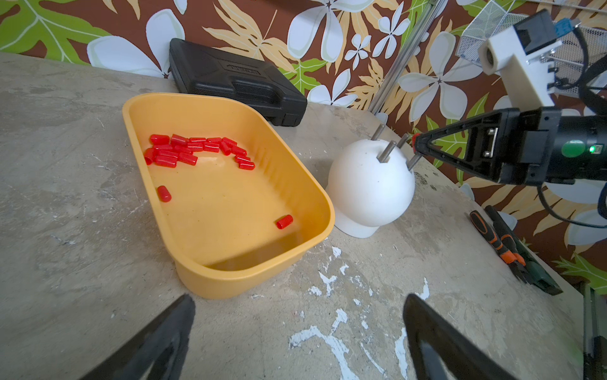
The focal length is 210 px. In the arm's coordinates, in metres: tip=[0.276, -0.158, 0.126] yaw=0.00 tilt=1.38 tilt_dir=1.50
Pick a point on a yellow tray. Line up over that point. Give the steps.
Yellow tray: pixel (228, 247)
Going straight down, the gripper lands at: (247, 376)
Gap right in the picture ≈ -0.041 m
Gap up in the picture ≈ 0.096 m
Picture right, in the arm's axes = (cos(yaw), sin(yaw)) = (cos(0.00), sin(0.00)) = (1.000, 0.000)
Picture up, in the arm's axes = (-sin(yaw), cos(yaw)) = (0.000, 1.000)
Move = gap right * picture right + gap up * picture up = -0.041 * (1.000, 0.000) + 0.096 * (0.000, 1.000) = (-0.041, 0.096) m
Goal = tip + move = (0.276, -0.158) + (-0.041, 0.096) = (0.235, -0.062) m
Length of the move = sqrt((-0.041)^2 + 0.096^2) = 0.104 m
Lined up already (within 0.02 m)? 0.104 >= 0.02, so no
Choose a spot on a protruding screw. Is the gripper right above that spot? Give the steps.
Protruding screw: pixel (382, 159)
Going straight down, the gripper lands at: (247, 376)
Gap right in the picture ≈ 0.106 m
Gap up in the picture ≈ 0.181 m
Picture right, in the arm's axes = (cos(yaw), sin(yaw)) = (cos(0.00), sin(0.00)) = (1.000, 0.000)
Picture up, in the arm's axes = (-sin(yaw), cos(yaw)) = (0.000, 1.000)
Move = gap right * picture right + gap up * picture up = 0.106 * (1.000, 0.000) + 0.181 * (0.000, 1.000) = (0.106, 0.181) m
Goal = tip + move = (0.276, -0.158) + (0.106, 0.181) = (0.382, 0.023) m
Length of the move = sqrt(0.106^2 + 0.181^2) = 0.210 m
Lined up (within 0.02 m)? 0.210 >= 0.02, so no
